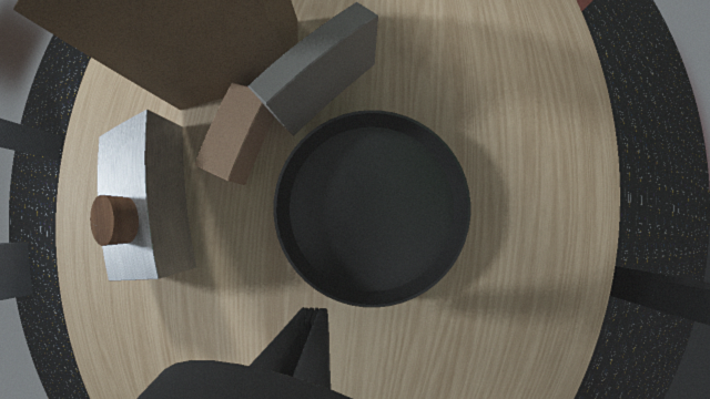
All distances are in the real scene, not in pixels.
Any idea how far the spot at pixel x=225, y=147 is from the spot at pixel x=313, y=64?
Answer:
7.8 cm
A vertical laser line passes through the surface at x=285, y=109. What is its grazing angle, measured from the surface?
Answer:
0 deg
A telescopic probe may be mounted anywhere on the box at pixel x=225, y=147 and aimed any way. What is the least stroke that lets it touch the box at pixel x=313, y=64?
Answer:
0.4 cm
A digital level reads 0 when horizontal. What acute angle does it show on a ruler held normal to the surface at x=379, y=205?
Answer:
90 deg
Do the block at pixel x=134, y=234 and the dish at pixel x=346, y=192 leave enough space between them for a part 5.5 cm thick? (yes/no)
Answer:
yes
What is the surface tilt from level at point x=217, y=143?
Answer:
0 deg
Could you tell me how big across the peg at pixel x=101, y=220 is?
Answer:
3.3 cm
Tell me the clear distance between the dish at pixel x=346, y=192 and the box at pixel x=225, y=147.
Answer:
2.9 cm
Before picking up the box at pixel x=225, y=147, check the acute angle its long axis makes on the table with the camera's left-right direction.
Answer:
68 deg
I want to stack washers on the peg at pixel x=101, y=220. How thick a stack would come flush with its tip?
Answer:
2.3 cm
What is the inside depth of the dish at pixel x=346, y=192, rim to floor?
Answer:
1.5 cm
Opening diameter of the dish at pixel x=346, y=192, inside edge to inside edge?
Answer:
11.9 cm
